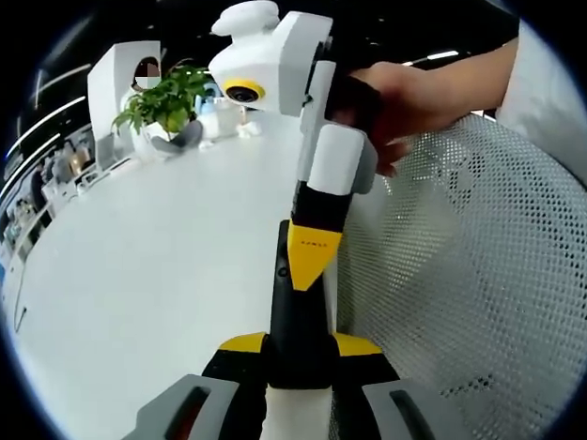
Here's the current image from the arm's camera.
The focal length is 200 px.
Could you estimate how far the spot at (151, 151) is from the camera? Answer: 67.2 centimeters
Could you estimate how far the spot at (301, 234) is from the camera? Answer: 10.6 centimeters
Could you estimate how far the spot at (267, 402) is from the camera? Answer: 8.0 centimeters
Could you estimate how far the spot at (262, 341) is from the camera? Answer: 9.0 centimeters
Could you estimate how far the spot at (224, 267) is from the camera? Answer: 17.0 centimeters
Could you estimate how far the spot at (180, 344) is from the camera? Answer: 10.9 centimeters
